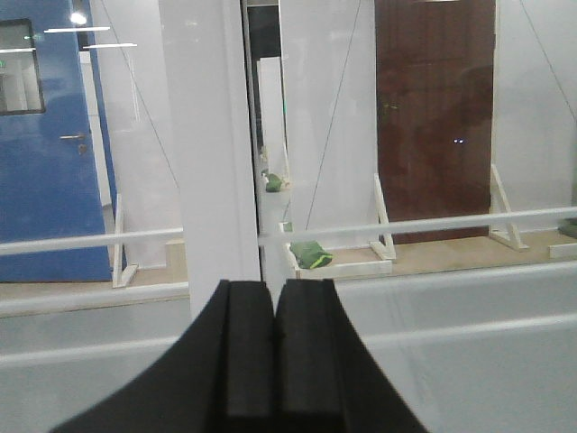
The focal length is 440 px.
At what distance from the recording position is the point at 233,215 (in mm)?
453

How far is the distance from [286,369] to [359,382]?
0.013m

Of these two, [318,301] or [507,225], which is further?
[507,225]

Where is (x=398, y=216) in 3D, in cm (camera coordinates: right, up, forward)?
(13.4, -2.3, 50.5)

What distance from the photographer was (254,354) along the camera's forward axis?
0.279 feet

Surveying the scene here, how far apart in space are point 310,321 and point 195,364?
2.5 centimetres

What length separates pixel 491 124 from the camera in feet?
1.626

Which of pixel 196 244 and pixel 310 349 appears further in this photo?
pixel 196 244

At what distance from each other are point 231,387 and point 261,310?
0.022 metres

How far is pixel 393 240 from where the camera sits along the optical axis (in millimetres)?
512

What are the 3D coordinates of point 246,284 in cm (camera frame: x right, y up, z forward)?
(-0.8, -2.2, 10.8)

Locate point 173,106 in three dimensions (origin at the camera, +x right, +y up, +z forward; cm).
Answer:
(-10.3, 8.6, 43.5)

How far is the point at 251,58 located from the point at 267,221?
0.587 ft

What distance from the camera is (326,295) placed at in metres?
0.102

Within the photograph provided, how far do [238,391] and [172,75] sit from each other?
41.1cm

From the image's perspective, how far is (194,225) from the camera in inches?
17.48

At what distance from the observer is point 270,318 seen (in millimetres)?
96

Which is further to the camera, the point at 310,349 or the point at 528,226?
the point at 528,226

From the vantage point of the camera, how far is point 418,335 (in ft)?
1.655

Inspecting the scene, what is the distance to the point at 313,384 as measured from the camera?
0.078m

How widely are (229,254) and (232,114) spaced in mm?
141
